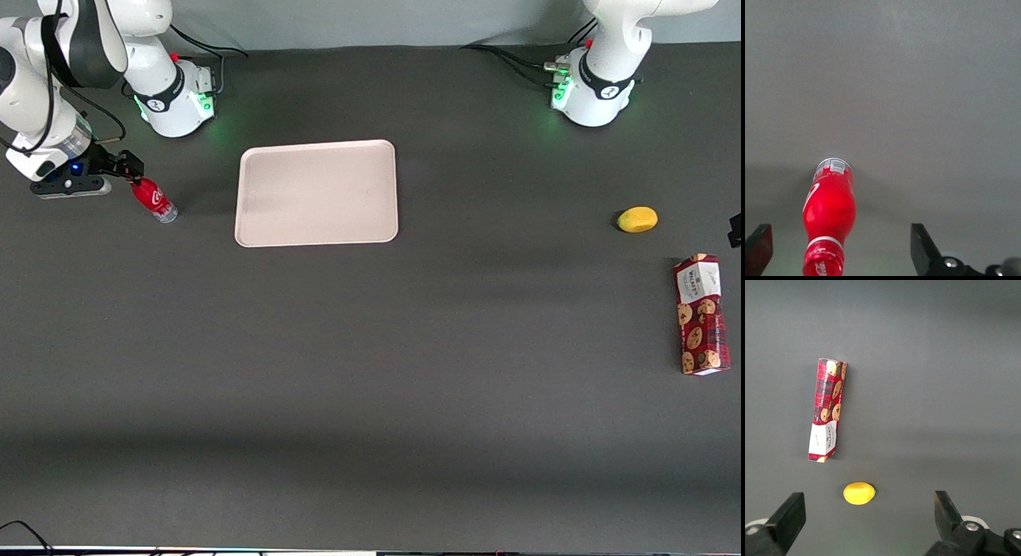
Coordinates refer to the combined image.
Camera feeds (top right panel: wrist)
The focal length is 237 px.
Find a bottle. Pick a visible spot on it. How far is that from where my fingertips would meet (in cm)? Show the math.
Where the fingertips would meet: pixel (838, 228), depth ≈ 15.5 cm
Bottle: pixel (828, 225), depth ≈ 18.6 cm
Ahead = object depth − fingertip depth = 18.6 − 15.5 = 3.1 cm
Right of the fingertips ≈ -1.0 cm
Down from the fingertips ≈ 0.8 cm
Distance = √(ahead² + right² + down²) = √(3.1² + (-1.0)² + 0.8²) = 3.4 cm
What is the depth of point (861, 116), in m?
0.316
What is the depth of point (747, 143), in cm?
31.4
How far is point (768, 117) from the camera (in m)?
0.308
